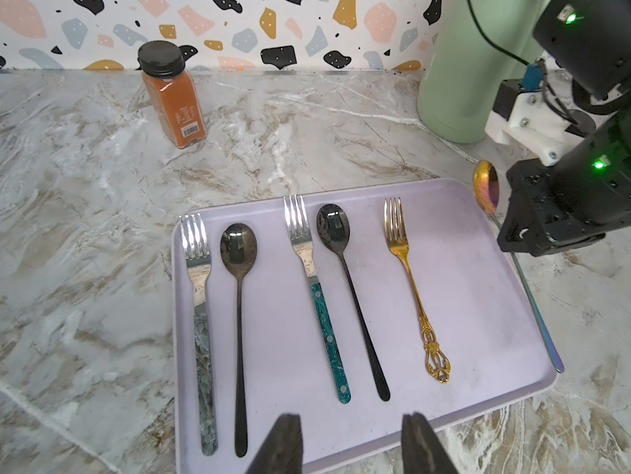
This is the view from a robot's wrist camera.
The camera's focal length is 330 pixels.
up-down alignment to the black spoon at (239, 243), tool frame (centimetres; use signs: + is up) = -7.1
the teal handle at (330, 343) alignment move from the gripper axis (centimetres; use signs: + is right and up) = [-2.6, -14.2]
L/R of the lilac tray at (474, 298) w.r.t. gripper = right
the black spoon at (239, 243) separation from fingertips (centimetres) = 28.2
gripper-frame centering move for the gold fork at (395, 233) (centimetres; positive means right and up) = [+4.7, -8.7]
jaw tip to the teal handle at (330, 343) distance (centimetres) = 23.2
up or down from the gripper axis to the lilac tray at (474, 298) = down
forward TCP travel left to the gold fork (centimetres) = 29.8
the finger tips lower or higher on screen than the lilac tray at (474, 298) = lower
